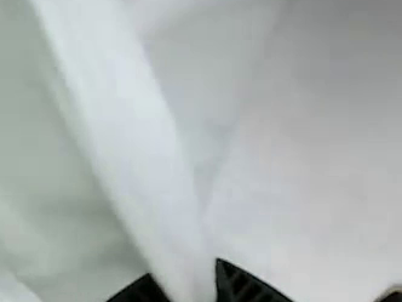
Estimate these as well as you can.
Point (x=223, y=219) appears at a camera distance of 209 mm.
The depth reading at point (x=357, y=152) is 197 mm.
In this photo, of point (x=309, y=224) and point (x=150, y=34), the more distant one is point (x=309, y=224).
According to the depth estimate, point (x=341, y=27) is 175 mm from the camera.
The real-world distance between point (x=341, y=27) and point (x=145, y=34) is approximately 62 mm.
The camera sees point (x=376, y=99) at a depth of 187 mm.
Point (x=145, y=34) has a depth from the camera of 177 mm.
